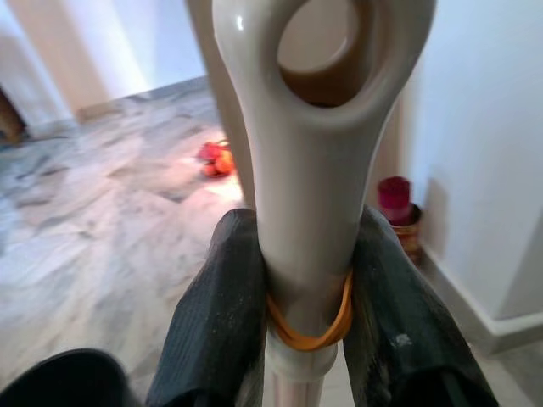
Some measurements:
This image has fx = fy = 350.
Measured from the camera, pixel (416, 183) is 94.5 cm away.
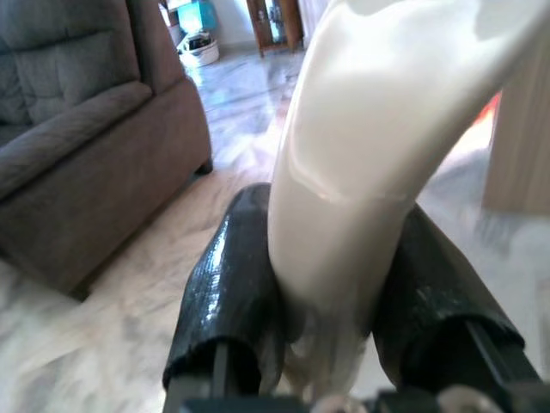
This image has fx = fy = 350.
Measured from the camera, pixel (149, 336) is 105.5 cm away.
